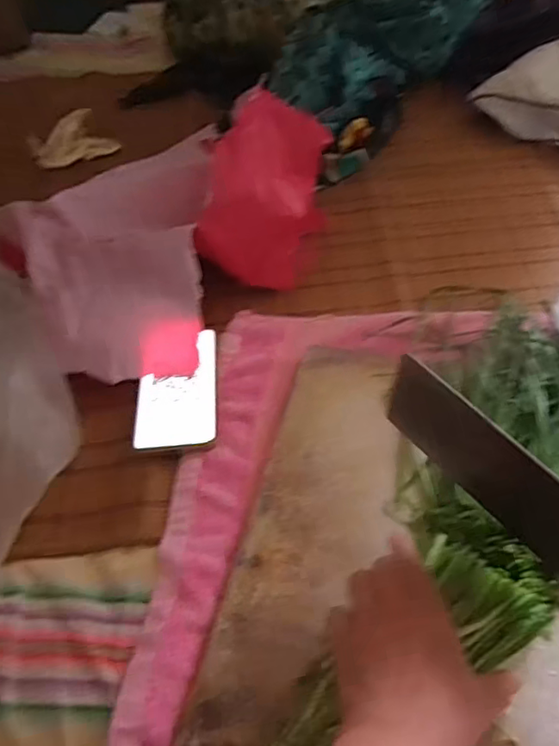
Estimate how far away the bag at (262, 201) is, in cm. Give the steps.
Endpoints: (284, 101), (244, 284)
True span: about 22.9 cm
Apparent span = sqrt((284 - 244)^2 + (284 - 101)^2) = 187 px
Focal length: about 570 px
Distance from the camera = focal length * true span / apparent span = 570 * 22.9 / 187 = 69.8 cm
